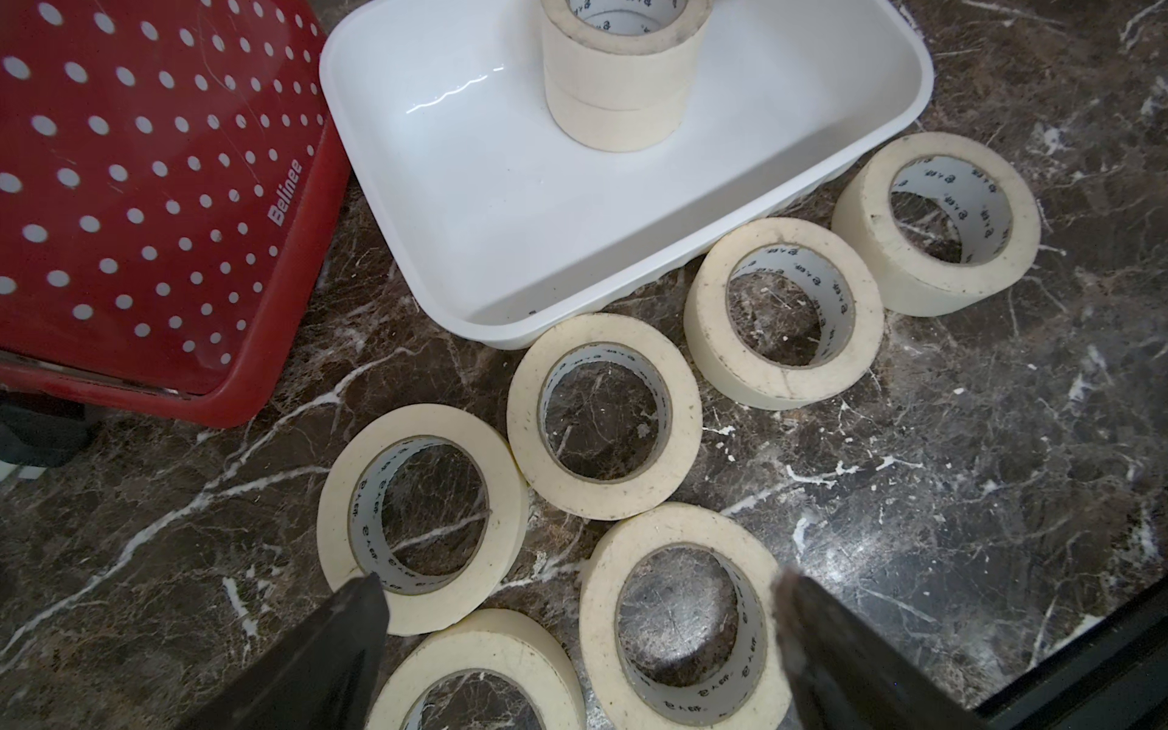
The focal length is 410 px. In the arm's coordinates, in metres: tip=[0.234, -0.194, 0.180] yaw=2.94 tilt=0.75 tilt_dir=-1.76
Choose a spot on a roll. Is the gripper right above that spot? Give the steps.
Roll: pixel (432, 601)
Going straight down, the gripper lands at: (583, 529)
Gap right in the picture ≈ -0.081 m
Gap up in the picture ≈ -0.031 m
Picture right, in the arm's axes = (cos(yaw), sin(yaw)) = (cos(2.94), sin(2.94)) = (-0.980, 0.200)
Picture up, in the arm's axes = (-sin(yaw), cos(yaw)) = (-0.200, -0.980)
Move = gap right · picture right + gap up · picture up = -0.081 · (-0.980, 0.200) + (-0.031) · (-0.200, -0.980) = (0.086, 0.014) m
New position = tip + move = (0.234, -0.194) + (0.086, 0.014) = (0.320, -0.180) m
Distance to move = √(0.086² + 0.014²) = 0.087 m
Lined up (within 0.02 m)? 0.087 ≥ 0.02, so no
